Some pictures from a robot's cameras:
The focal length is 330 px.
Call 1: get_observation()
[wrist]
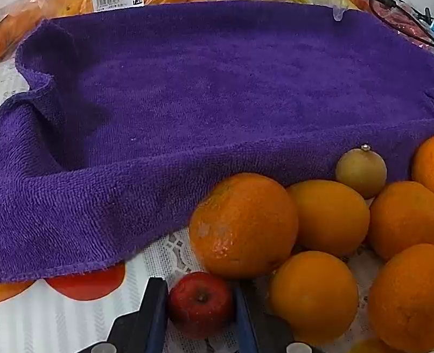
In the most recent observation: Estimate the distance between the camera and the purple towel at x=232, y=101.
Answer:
about 22 cm
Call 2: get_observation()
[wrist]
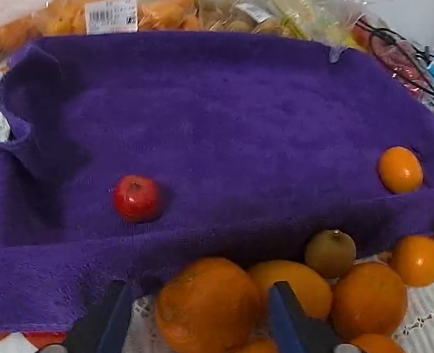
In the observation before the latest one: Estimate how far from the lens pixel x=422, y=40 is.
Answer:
about 32 cm
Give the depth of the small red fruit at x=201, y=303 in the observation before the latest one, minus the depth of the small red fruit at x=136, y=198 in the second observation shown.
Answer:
-5 cm
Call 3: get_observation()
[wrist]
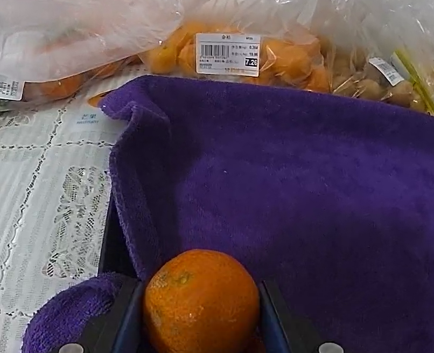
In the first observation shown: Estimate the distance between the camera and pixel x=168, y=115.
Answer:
about 20 cm
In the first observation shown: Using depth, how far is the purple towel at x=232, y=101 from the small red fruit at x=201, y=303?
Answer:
about 15 cm
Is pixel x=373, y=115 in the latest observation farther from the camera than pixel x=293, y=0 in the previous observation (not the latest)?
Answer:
no
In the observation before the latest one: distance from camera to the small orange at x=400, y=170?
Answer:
about 21 cm
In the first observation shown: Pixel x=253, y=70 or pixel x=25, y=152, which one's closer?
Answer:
pixel x=25, y=152
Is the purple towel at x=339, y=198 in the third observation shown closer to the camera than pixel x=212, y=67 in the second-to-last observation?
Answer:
yes
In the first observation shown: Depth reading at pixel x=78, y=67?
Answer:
about 23 cm
